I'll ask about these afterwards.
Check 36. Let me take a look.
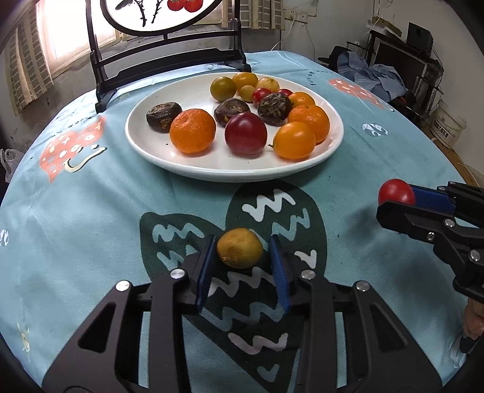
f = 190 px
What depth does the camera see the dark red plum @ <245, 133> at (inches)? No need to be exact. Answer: approx. 6 in
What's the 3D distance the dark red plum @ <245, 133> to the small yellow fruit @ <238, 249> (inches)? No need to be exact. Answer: approx. 4 in
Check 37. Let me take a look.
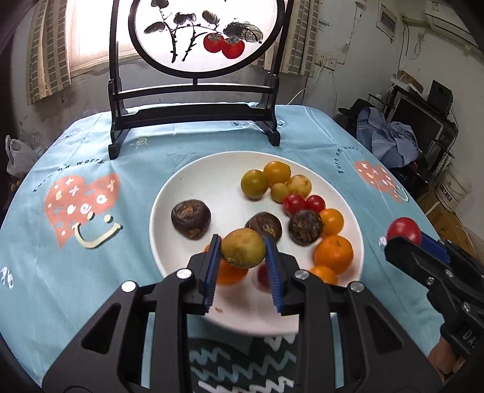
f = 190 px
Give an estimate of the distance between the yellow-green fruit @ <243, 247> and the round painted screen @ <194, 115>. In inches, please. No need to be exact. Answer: approx. 14 in
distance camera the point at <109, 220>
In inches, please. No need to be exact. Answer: approx. 8 in
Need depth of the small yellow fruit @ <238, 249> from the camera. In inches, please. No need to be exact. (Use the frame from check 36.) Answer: approx. 4 in
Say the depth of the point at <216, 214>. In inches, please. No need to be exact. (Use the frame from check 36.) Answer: approx. 6 in
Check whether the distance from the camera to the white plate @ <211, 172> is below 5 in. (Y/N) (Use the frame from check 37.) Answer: N
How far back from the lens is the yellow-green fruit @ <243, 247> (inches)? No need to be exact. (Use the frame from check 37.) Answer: approx. 4 in
